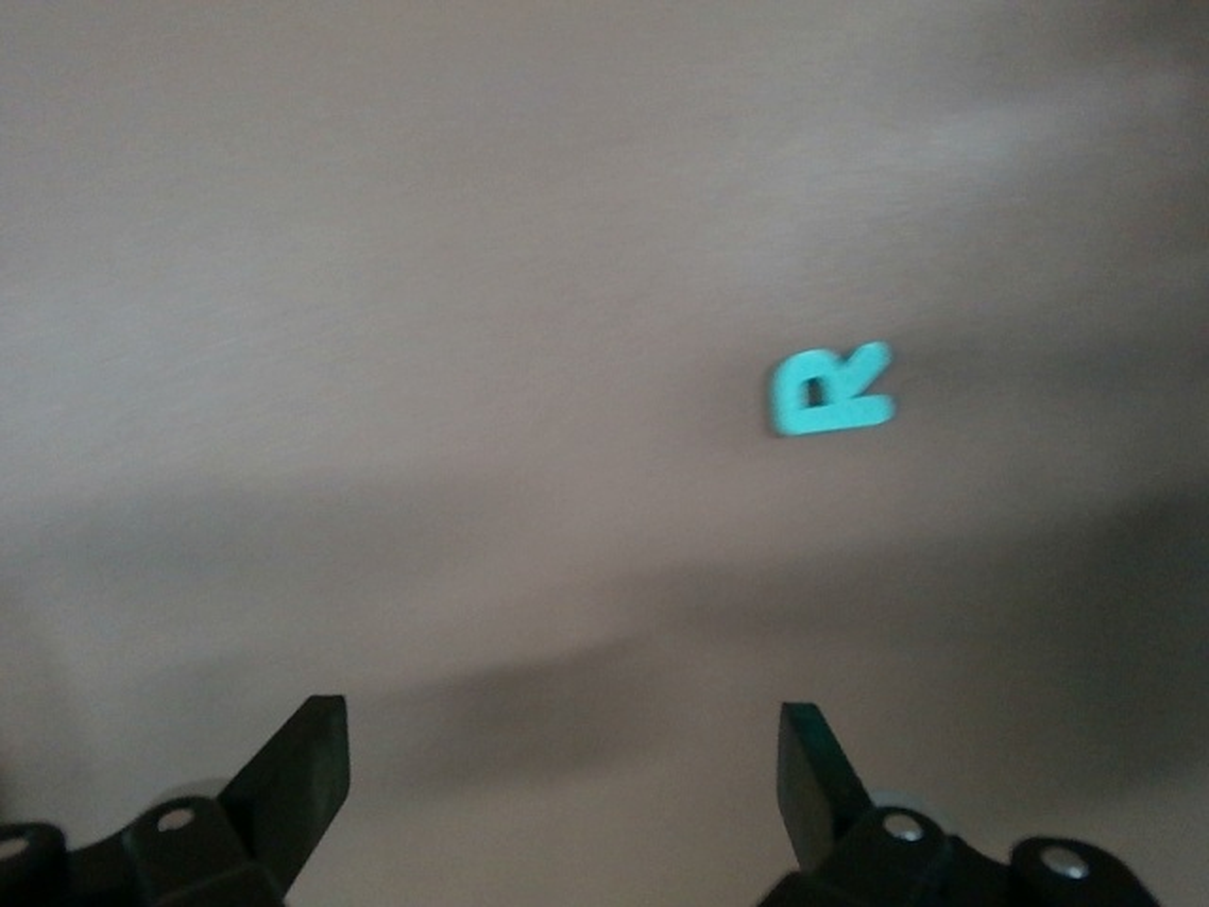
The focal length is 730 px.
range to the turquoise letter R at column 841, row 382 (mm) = 224
